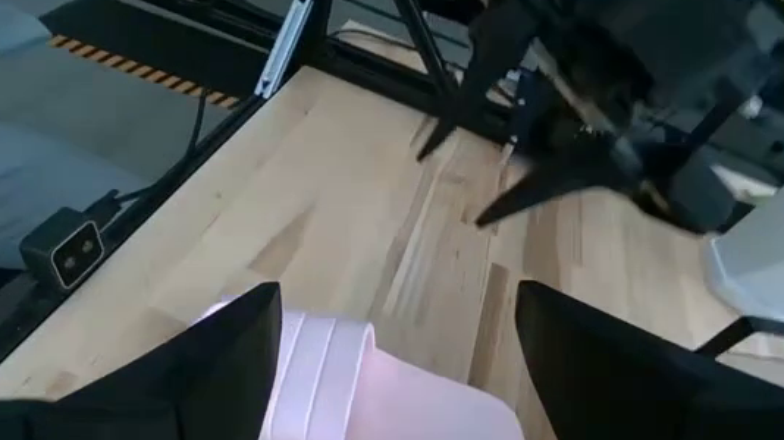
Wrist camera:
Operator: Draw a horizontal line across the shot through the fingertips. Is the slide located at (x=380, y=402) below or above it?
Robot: below
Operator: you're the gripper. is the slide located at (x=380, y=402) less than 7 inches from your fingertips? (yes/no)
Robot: no
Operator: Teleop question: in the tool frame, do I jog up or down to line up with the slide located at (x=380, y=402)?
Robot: down
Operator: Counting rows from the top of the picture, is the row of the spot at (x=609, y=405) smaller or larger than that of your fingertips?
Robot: larger
